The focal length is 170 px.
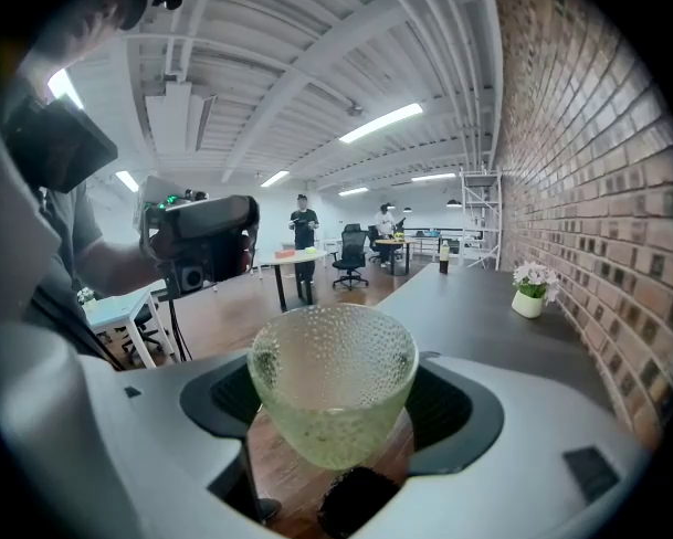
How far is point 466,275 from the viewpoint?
0.93 meters

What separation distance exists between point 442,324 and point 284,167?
528.5 cm

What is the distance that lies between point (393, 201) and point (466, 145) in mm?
3159

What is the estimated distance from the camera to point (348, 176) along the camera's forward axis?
479.5 cm

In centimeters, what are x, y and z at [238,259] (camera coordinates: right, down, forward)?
(-11.1, -1.2, 17.0)

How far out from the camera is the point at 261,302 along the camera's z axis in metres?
2.64

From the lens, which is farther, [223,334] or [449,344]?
[223,334]

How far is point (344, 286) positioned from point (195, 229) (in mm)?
3000

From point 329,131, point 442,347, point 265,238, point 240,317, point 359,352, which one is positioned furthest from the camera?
point 265,238

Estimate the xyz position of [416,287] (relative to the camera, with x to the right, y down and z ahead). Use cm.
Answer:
(42.6, 9.8, 83.6)

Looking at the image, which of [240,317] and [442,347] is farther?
[240,317]

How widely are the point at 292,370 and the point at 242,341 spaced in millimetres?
1967

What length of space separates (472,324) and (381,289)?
2.35 meters

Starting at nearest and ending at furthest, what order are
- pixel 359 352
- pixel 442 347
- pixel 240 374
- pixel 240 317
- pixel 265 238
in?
pixel 240 374 < pixel 359 352 < pixel 442 347 < pixel 240 317 < pixel 265 238

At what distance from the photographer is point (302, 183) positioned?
17.352ft

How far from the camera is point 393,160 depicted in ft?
12.38

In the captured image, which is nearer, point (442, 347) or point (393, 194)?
point (442, 347)

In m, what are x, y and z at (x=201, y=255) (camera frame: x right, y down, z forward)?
(-0.154, -0.016, 0.158)

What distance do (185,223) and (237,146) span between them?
3749 millimetres

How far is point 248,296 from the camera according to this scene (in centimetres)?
287.3

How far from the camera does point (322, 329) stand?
0.11 m

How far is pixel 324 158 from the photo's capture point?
11.174 feet

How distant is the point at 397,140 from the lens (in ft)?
10.08
